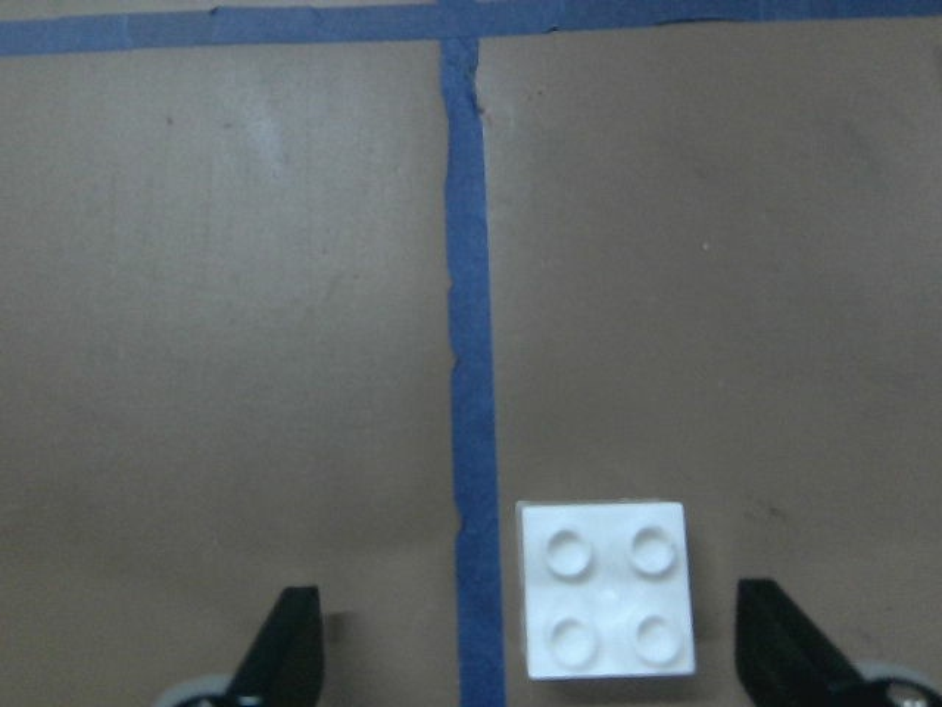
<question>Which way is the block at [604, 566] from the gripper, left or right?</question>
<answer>right</answer>
